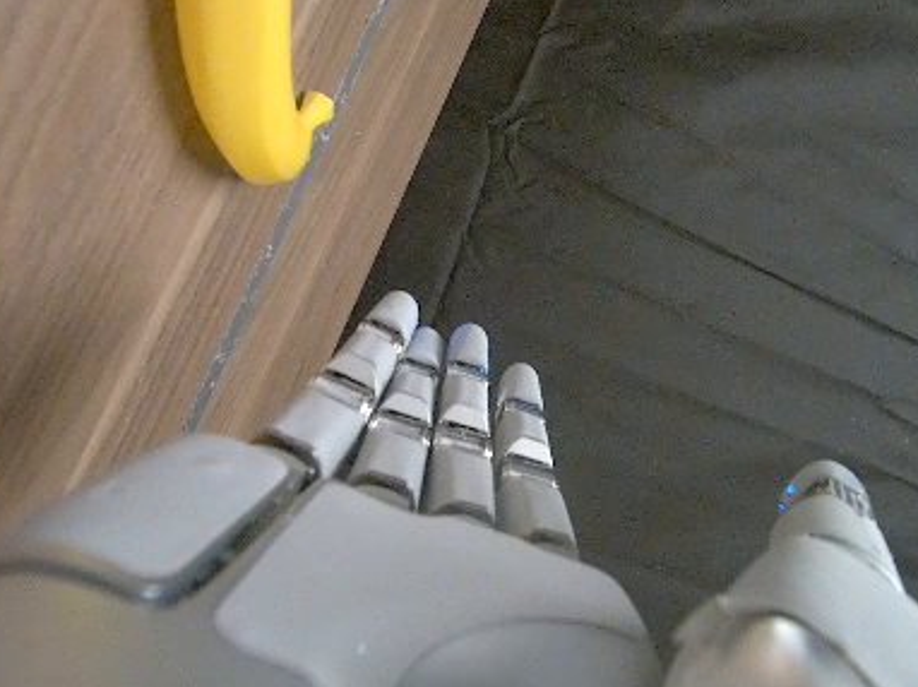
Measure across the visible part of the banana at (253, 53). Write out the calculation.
Actual size ≈ 3.8 cm
Endpoints: (183, 70), (291, 45)
Apparent size = √((291 - 183)² + (70 - 45)²) = 111 px
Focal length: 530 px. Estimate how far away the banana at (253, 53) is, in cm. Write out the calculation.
Distance from the camera = focal length · actual size / apparent size = 530 · 3.8 / 111 = 18.1 cm
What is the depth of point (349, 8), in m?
0.30
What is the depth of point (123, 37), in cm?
16.9
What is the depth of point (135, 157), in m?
0.19
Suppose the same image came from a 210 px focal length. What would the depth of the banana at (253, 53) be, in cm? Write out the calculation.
Distance from the camera = focal length · actual size / apparent size = 210 · 3.8 / 111 = 7.2 cm
